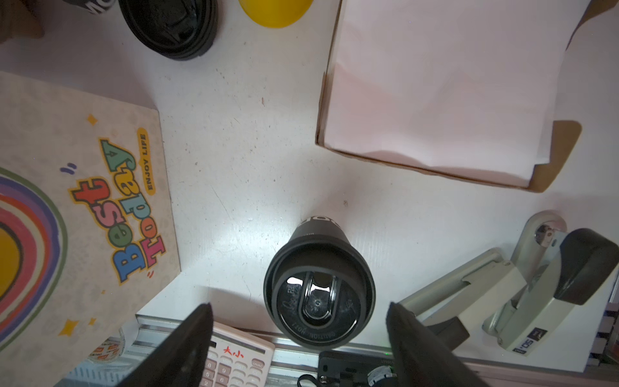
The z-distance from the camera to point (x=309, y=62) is 24.8 centimetres.
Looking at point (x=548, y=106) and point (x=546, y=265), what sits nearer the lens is point (x=548, y=106).
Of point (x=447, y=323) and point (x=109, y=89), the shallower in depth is point (x=447, y=323).
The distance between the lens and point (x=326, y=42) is 24.3 centimetres.
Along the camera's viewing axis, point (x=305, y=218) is 27.8 centimetres out.
